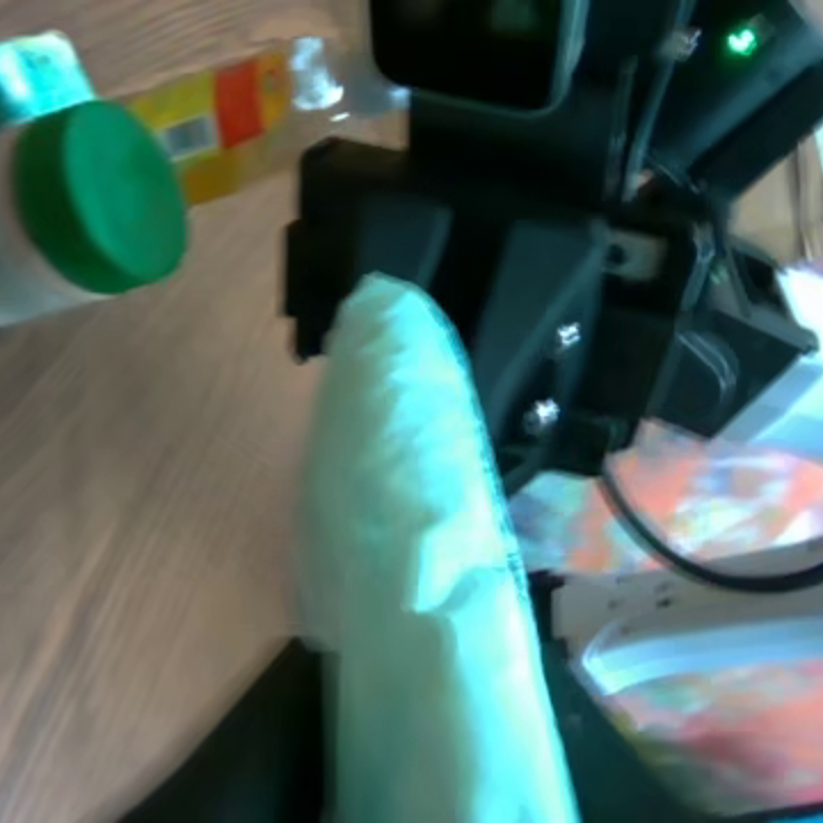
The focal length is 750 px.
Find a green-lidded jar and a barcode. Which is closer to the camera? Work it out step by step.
Green-lidded jar: pixel (40, 229), depth ≈ 25.0 cm
Barcode: pixel (193, 133), depth ≈ 34.8 cm
Depths: 25.0 < 34.8
Closer: green-lidded jar
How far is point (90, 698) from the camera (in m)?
0.313
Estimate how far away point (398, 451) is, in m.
0.092
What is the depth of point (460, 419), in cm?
9.8
